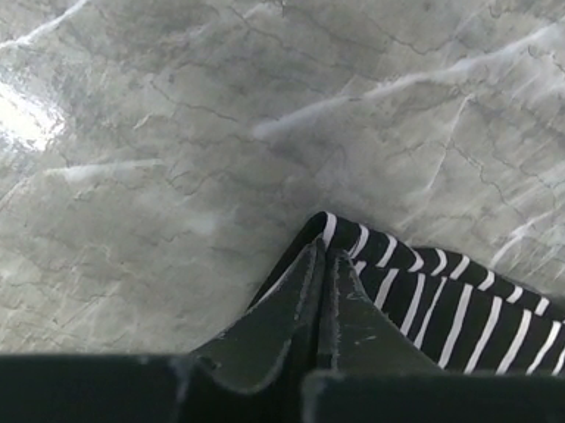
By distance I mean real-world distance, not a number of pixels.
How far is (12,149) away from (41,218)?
0.017m

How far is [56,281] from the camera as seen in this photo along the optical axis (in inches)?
5.77

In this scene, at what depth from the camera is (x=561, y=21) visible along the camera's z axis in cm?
14.1

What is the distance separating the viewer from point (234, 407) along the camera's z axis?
0.044 meters

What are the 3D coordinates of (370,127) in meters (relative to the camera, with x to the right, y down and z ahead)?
(0.022, -0.021, 0.144)

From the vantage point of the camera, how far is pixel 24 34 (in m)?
0.123

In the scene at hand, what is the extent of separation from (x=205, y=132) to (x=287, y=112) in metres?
0.020

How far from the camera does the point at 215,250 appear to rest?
0.494ft

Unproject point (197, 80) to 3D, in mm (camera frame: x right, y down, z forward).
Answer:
(-19, -30, 132)

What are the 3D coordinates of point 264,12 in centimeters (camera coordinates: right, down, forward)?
(-0.4, -4.5, 12.8)

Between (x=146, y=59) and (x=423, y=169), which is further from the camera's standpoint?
(x=423, y=169)

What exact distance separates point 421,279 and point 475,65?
0.063 metres

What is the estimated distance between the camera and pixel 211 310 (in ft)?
0.518

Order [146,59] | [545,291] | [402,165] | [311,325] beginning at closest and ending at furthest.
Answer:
[311,325], [146,59], [402,165], [545,291]

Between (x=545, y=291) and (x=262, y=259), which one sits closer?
(x=262, y=259)

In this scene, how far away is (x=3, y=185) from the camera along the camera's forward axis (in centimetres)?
13.5

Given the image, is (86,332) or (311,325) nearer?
(311,325)

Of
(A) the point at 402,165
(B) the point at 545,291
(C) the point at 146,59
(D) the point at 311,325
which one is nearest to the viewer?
(D) the point at 311,325

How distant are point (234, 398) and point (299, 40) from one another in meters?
0.105

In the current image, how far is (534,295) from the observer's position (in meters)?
0.177

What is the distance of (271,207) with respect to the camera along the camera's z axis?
149 mm
